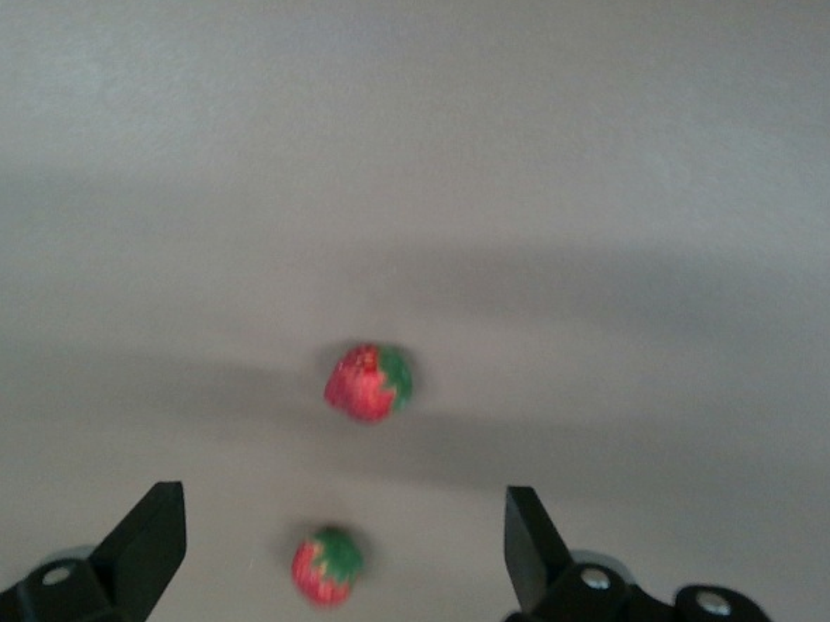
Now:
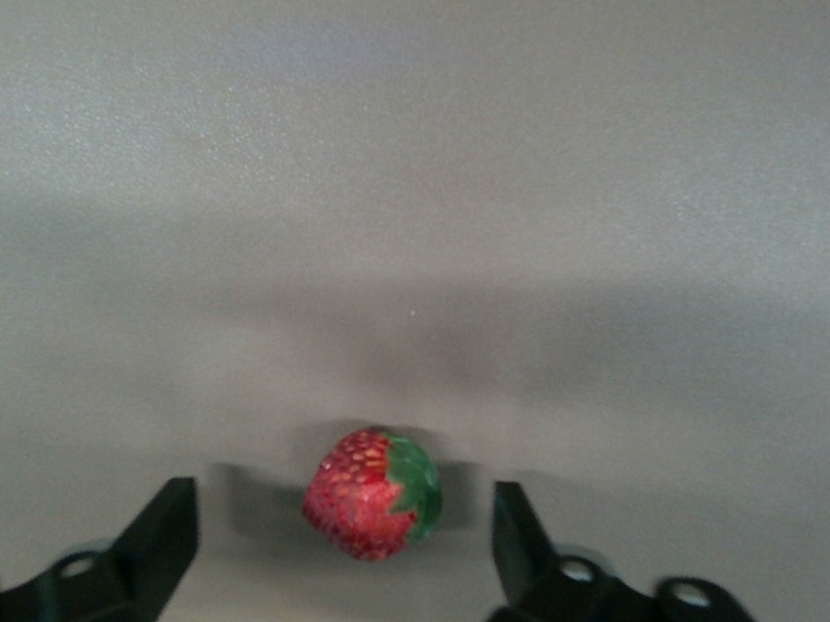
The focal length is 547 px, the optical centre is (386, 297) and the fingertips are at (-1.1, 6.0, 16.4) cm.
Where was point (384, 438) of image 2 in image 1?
[375, 350]
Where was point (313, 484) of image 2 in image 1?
[330, 380]
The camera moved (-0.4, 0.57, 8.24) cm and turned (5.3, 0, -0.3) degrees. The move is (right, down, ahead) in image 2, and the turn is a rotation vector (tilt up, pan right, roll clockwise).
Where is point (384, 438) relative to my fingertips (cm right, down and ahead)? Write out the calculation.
Same point in image 1: (375, 350)
Lens distortion: small
Corrected for the turn = (375, 350) rotated by (-5.3, 0, 0.3) degrees = (374, 402)
Disparity in y = 402 − 438 = -36 px
Pixels from centre = 402 − 297 = 105 px
Depth = (focal length × move down − pixels from centre × move ahead) ÷ disparity = (547 × 0.57 − 105 × 8.24) ÷ (-36) = (311.79 − 865.2) ÷ (-36) = -553.41 ÷ (-36) = 15.4 cm
Right of the camera = (x − centre x) × depth ÷ focal length = (384 − 386) × 15.4 ÷ 547 = -0.1 cm
Down from the camera = (y − centre y) × depth ÷ focal length = (438 − 297) × 15.4 ÷ 547 = 4.0 cm
From the fingertips = (right, down, depth) − fingertips = (-0.1, 4.0, 15.4) − (-1.1, 6.0, 16.4) = (1.0, -2.0, -1.0) cm
Is that point where the fingertips would close? no
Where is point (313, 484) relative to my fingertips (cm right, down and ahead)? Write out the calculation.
Same point in image 1: (330, 380)
Lens distortion: small
Corrected for the turn = (330, 380) rotated by (-5.3, 0, 0.3) degrees = (328, 432)
Disparity in y = 432 − 484 = -52 px
Pixels from centre = 432 − 297 = 135 px
Depth = (focal length × move down − pixels from centre × move ahead) ÷ disparity = (547 × 0.57 − 135 × 8.24) ÷ (-52) = (311.79 − 1112.4) ÷ (-52) = -800.61 ÷ (-52) = 15.4 cm
Right of the camera = (x − centre x) × depth ÷ focal length = (313 − 386) × 15.4 ÷ 547 = -2.1 cm
Down from the camera = (y − centre y) × depth ÷ focal length = (484 − 297) × 15.4 ÷ 547 = 5.3 cm
From the fingertips = (right, down, depth) − fingertips = (-2.1, 5.3, 15.4) − (-1.1, 6.0, 16.4) = (-1.0, -0.7, -1.0) cm
Is that point where the fingertips would close? yes
